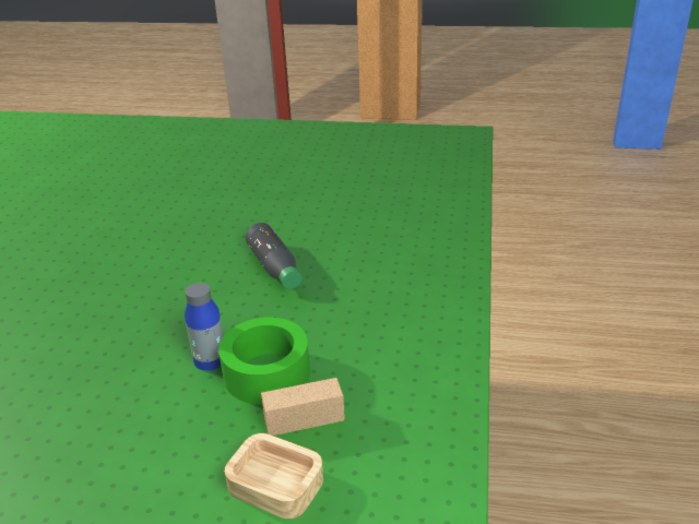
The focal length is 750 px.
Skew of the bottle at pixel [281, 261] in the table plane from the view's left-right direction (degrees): 64 degrees
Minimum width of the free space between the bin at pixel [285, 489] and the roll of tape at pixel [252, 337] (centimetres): 7 cm
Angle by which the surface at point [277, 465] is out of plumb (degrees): 90 degrees
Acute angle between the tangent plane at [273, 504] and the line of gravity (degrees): 1 degree
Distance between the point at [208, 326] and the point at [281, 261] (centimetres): 20 cm
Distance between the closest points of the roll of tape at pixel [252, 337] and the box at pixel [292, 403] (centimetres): 2 cm
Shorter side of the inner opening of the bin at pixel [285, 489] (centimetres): 5 cm
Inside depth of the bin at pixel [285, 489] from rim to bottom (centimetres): 2 cm
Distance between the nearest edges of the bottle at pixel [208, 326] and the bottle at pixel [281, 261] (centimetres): 14 cm
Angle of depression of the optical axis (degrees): 34 degrees
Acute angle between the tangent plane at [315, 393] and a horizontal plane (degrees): 0 degrees
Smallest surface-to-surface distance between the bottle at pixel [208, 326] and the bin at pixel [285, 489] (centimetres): 15 cm
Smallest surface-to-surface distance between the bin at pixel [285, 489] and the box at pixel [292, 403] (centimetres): 2 cm
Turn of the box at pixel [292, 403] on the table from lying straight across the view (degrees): 14 degrees
